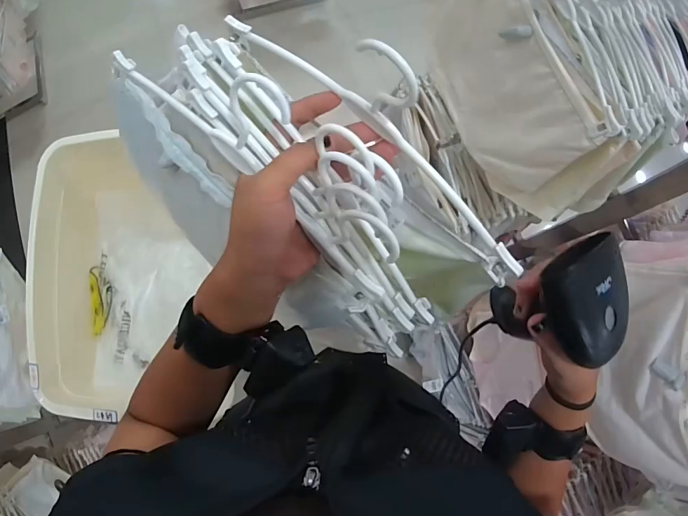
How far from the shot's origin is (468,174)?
2.121 ft

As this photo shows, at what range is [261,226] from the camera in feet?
0.845

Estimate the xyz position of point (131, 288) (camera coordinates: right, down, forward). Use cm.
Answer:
(-51.2, 8.1, 95.5)

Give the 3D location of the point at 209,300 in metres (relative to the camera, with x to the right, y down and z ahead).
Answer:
(-0.091, 0.029, 0.282)

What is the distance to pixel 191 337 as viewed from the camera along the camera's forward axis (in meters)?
0.292

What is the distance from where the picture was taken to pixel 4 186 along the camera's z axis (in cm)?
141.3

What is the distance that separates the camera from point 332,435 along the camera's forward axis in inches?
10.52

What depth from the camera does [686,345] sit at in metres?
0.331

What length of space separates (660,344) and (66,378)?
964 millimetres

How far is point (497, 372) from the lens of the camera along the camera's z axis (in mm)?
794

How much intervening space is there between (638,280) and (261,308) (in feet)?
1.199

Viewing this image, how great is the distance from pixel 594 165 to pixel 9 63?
5.559 ft

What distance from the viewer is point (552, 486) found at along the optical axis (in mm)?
338

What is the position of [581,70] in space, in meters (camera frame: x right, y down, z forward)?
(0.240, -0.182, 0.354)

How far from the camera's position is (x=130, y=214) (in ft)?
3.114
